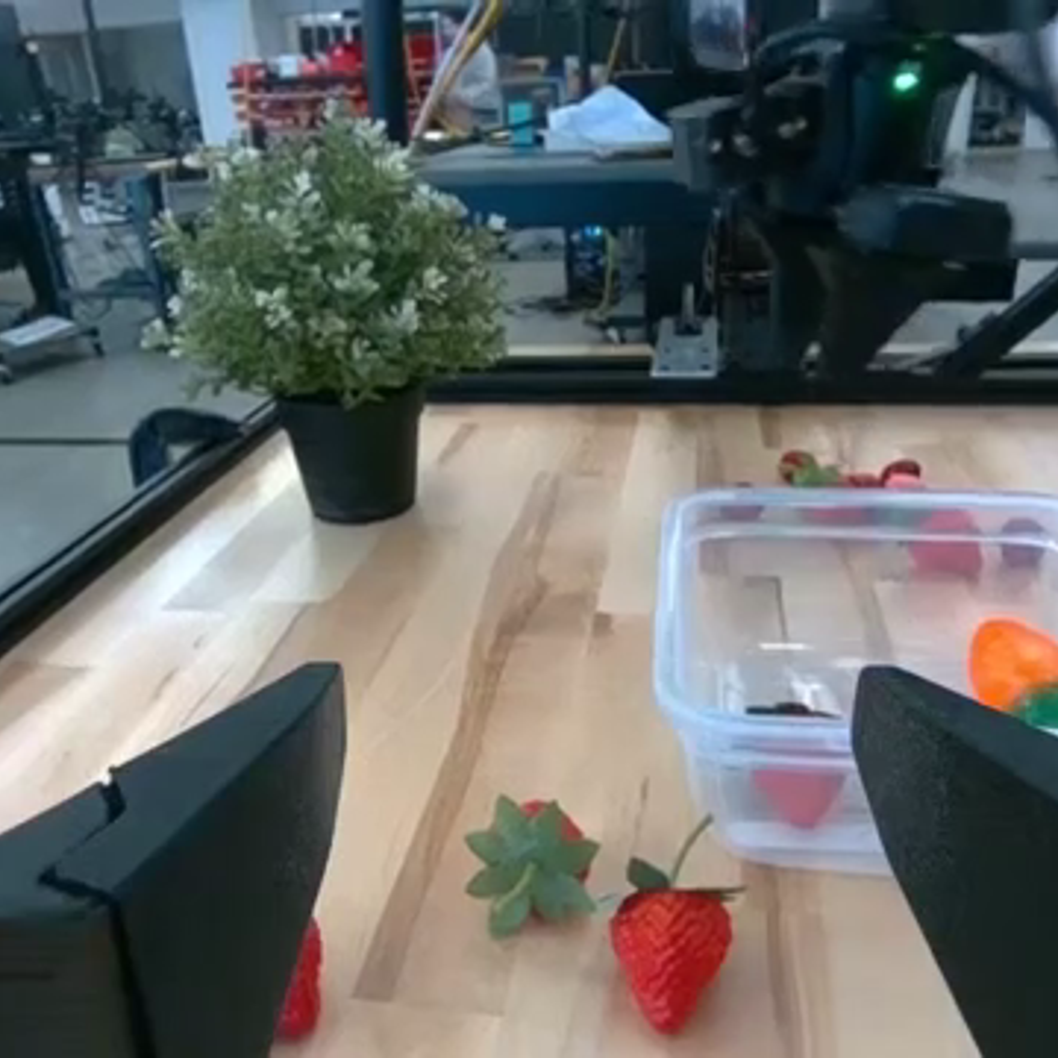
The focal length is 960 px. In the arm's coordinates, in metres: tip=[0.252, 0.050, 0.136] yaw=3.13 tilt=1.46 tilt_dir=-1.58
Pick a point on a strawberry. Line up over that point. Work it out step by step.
Strawberry: at (668, 930)
Where the gripper would land: below the picture
Offset right in the picture ~ 0.022 m
Offset up in the picture ~ 0.092 m
Picture right, in the arm's axes = (cos(yaw), sin(yaw)) = (cos(3.13), sin(3.13)) = (-1.000, 0.012)
Picture up, in the arm's axes = (-sin(yaw), cos(yaw)) = (-0.012, -1.000)
Move = offset right * picture right + offset up * picture up = 0.022 * (-1.000, 0.012) + 0.092 * (-0.012, -1.000) = (-0.023, -0.092) m
Goal = tip + move = (0.252, 0.050) + (-0.023, -0.092) = (0.229, -0.042) m
Distance to move = sqrt((-0.023)**2 + (-0.092)**2) = 0.095 m
Lined up already (within 0.02 m)? 0.095 >= 0.02, so no
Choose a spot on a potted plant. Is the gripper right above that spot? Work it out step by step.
Potted plant: at (336, 310)
Where the gripper would land: below the picture
Offset right in the picture ~ -0.102 m
Offset up in the picture ~ 0.380 m
Picture right, in the arm's axes = (cos(yaw), sin(yaw)) = (cos(3.13), sin(3.13)) = (-1.000, 0.012)
Picture up, in the arm's axes = (-sin(yaw), cos(yaw)) = (-0.012, -1.000)
Move = offset right * picture right + offset up * picture up = -0.102 * (-1.000, 0.012) + 0.380 * (-0.012, -1.000) = (0.097, -0.381) m
Goal = tip + move = (0.252, 0.050) + (0.097, -0.381) = (0.349, -0.331) m
Distance to move = sqrt(0.097**2 + (-0.381)**2) = 0.393 m
Lined up (within 0.02 m)? 0.393 >= 0.02, so no
